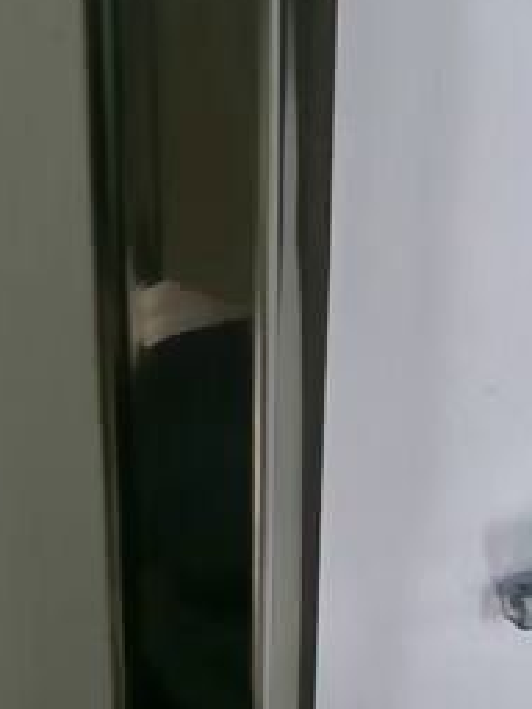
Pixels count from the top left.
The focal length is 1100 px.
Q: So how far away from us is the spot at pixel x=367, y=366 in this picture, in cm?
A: around 13.4 cm
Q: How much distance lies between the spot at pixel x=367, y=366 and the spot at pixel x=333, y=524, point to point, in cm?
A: around 2.2 cm
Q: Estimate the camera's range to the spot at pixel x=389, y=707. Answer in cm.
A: around 15.5 cm
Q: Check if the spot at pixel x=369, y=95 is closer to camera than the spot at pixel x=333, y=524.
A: yep
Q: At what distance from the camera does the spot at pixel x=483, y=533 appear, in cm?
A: around 14.7 cm
